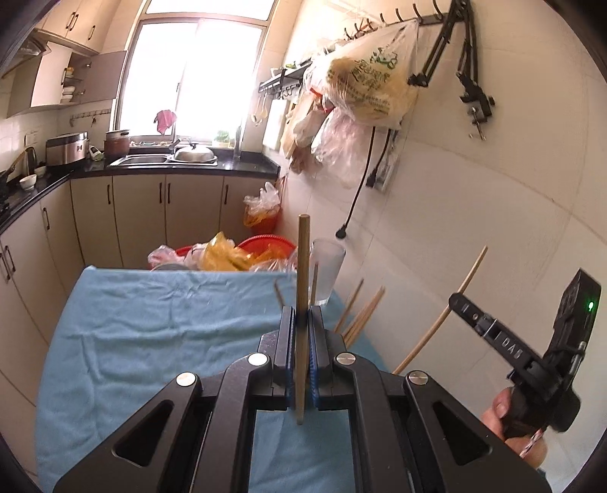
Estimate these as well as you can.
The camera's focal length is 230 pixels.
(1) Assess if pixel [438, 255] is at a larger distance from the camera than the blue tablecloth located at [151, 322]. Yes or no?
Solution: Yes.
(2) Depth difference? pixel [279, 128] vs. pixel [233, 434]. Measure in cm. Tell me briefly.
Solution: My estimate is 132.3 cm.
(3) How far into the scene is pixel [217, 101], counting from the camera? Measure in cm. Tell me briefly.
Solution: It's roughly 151.0 cm from the lens.
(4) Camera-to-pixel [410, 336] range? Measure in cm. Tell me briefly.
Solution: 52.2 cm from the camera.
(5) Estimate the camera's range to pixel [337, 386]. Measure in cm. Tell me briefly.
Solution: Close to 7.1 cm.
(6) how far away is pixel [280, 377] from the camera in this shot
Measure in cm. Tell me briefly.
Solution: Somewhere near 7.5 cm.
